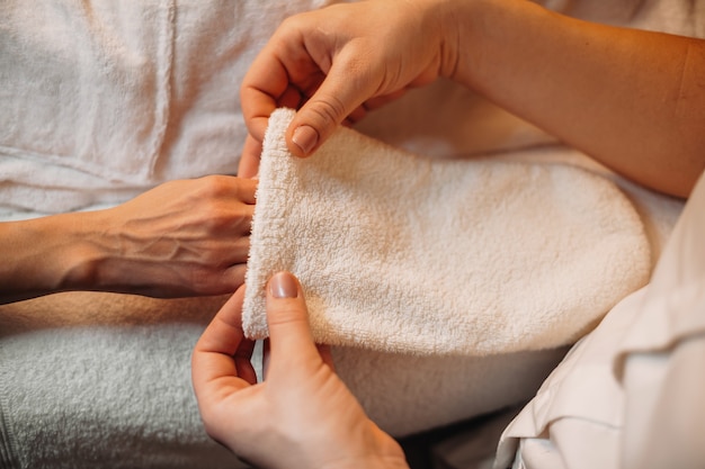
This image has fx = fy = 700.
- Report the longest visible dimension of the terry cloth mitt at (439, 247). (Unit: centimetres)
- Roughly 24.5 centimeters.
